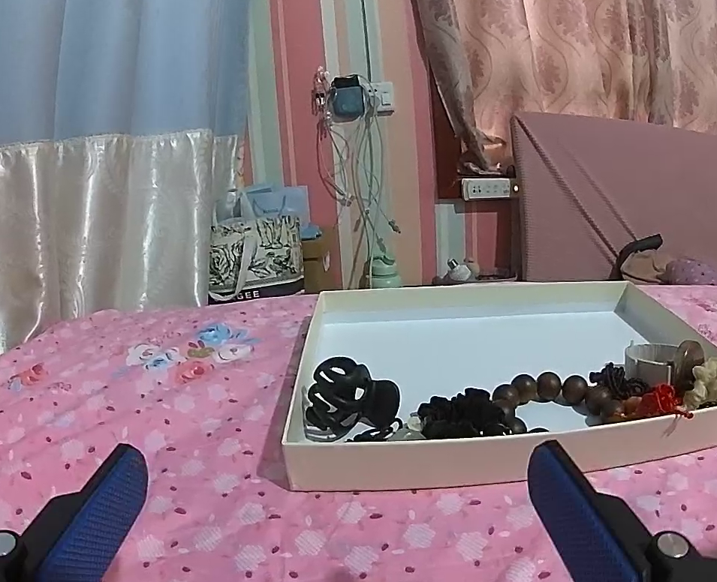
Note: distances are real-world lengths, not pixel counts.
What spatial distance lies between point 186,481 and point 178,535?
43 mm

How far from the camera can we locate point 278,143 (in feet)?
4.25

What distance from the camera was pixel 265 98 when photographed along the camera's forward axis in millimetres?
1254

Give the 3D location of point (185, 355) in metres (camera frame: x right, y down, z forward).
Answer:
(-0.149, 0.055, 0.380)

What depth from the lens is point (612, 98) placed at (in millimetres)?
1236

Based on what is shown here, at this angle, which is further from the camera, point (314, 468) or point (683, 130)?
point (683, 130)

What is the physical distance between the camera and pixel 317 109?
1.26 m

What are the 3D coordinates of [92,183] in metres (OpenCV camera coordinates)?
(-0.374, -0.159, 0.571)

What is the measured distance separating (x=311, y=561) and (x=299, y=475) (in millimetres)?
52

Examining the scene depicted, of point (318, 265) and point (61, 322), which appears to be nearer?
point (61, 322)

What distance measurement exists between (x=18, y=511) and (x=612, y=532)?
0.928ft

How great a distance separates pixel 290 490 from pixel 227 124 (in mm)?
1200

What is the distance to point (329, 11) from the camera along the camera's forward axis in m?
1.17

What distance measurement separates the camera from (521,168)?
1.21 metres

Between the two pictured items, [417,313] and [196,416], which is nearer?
[196,416]

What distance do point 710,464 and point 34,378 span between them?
1.749 feet

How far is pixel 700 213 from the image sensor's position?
1.22 m

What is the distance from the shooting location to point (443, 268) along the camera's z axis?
4.564 ft

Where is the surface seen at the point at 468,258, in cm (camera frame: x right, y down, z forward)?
(33.2, -10.1, 138.5)

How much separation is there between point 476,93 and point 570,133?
298mm

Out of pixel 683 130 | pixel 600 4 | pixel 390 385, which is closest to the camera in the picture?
pixel 390 385

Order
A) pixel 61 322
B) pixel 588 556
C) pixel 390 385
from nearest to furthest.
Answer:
1. pixel 588 556
2. pixel 390 385
3. pixel 61 322

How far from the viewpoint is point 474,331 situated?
0.42m
